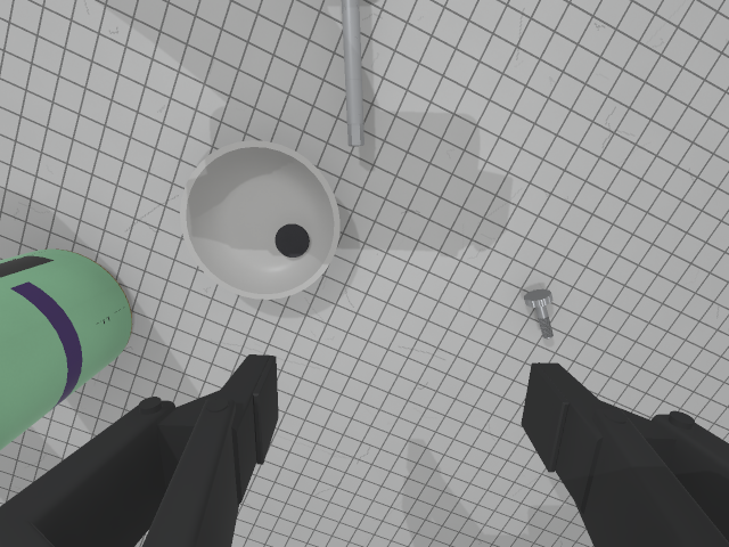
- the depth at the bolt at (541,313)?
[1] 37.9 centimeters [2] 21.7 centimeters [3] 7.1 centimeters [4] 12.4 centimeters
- 2
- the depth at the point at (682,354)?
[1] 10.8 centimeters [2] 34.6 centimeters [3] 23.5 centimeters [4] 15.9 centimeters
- 3
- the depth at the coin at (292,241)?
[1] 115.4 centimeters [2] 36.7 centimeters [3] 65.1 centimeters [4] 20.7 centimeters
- 4
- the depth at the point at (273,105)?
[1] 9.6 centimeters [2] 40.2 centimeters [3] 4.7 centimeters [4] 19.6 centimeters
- 4
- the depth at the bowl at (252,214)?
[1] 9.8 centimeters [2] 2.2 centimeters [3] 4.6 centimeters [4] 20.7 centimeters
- 4
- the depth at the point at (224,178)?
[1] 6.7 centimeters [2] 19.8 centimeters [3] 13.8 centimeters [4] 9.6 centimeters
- 2
